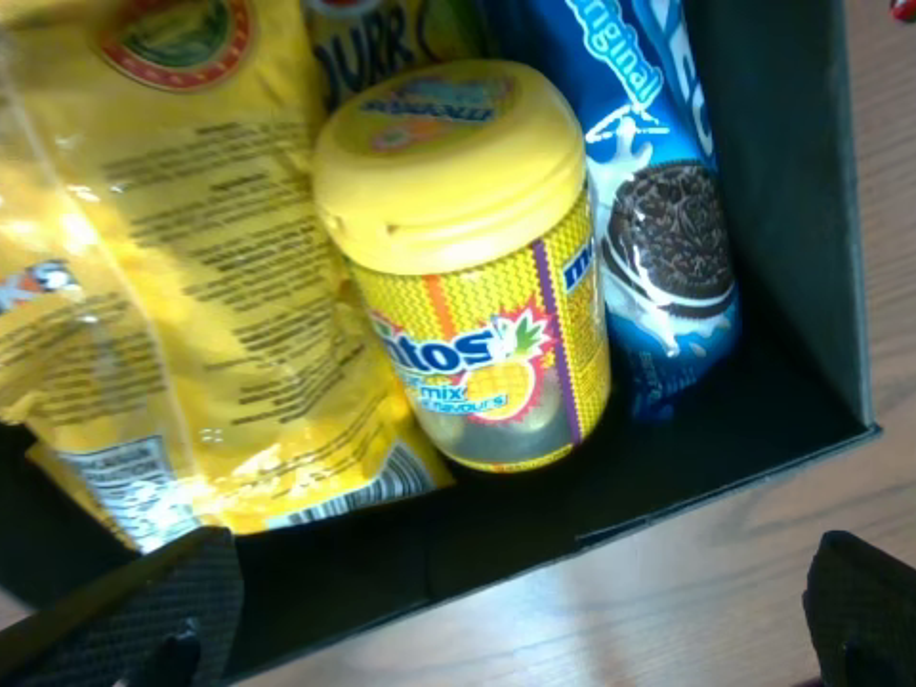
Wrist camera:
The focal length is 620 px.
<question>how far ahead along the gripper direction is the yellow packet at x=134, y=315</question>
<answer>42 millimetres from the fingertips.</answer>
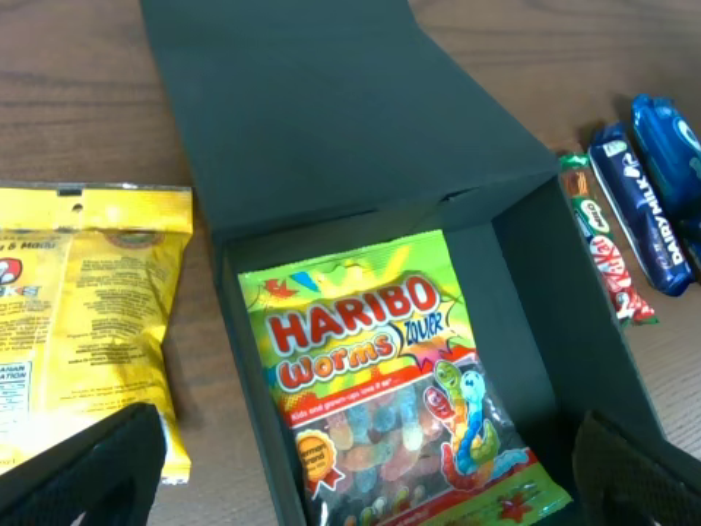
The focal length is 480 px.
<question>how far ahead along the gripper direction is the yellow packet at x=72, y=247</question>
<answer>148 millimetres from the fingertips.</answer>
